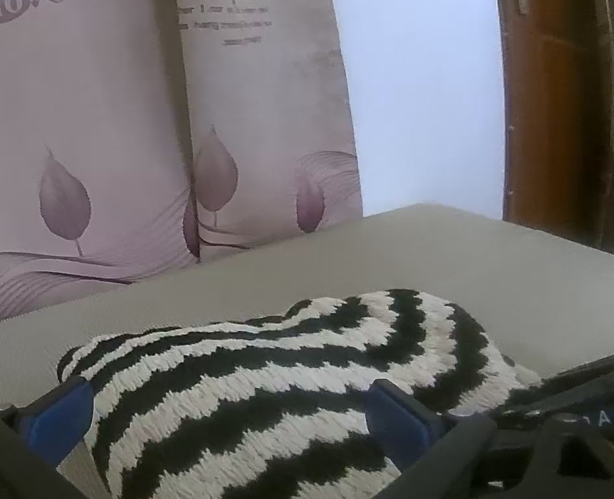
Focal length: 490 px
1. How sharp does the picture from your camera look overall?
Somewhat soft and grainy
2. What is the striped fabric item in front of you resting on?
The striped fabric item is resting on a plain beige surface.
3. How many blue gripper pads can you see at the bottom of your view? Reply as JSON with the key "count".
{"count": 2}
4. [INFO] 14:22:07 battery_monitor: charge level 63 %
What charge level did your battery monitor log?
The battery monitor logged a charge level of 63 %.
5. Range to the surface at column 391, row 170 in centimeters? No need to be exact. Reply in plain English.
Seen from the camera, the surface at column 391, row 170 lies at a depth of 71 centimetres.
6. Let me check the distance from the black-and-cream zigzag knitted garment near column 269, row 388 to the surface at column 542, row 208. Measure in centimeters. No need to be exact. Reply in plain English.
The direct distance between the black-and-cream zigzag knitted garment near column 269, row 388 and the surface at column 542, row 208 works out to 100 centimetres.
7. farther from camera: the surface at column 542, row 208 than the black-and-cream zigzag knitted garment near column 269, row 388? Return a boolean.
True
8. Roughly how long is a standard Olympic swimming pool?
50 metres
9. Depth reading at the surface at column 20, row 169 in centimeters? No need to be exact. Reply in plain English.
From the lens, the surface at column 20, row 169 is about 40 centimetres away.
